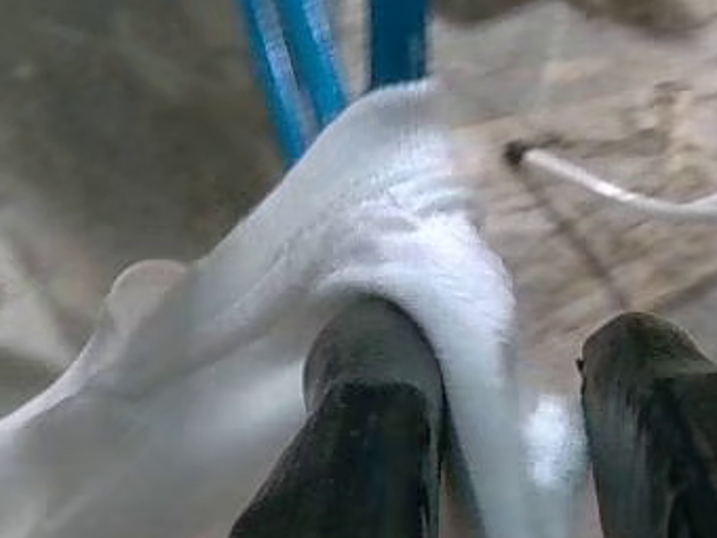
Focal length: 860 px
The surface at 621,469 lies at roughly 0.077m from the camera.
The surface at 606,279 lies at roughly 1.122m from the camera.
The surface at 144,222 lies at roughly 0.940m from the camera.
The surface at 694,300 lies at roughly 1.166m from the camera.
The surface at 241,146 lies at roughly 1.012m from the camera.
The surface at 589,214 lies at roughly 1.158m from the camera.
